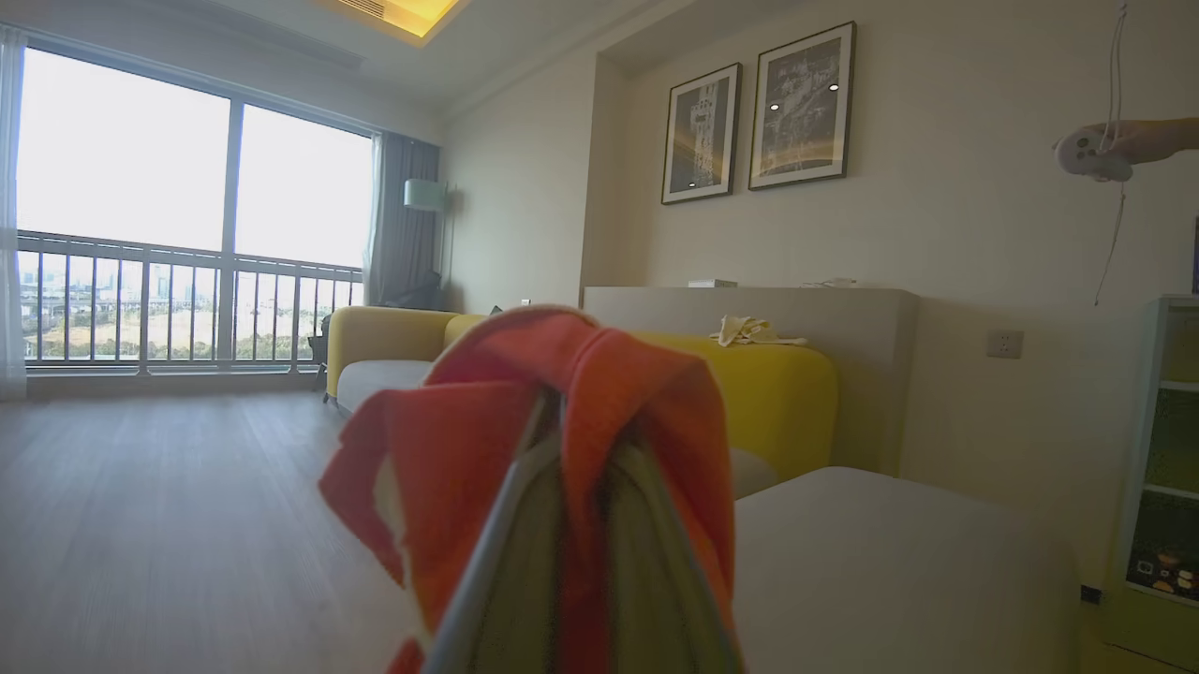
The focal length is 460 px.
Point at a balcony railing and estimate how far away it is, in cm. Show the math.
Pixel: (143, 305)
Endpoints: (180, 366), (192, 250)
Size in pixels = sqrt((192 - 180)^2 + (366 - 250)^2) = 117 px
Physical size ≈ 71.4 cm
Distance from the camera = focal length * physical size / size in pixels = 460 * 71.4 / 117 = 280.7 cm
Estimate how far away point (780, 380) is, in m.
1.31
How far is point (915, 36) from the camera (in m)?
1.58
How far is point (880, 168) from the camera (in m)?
1.64
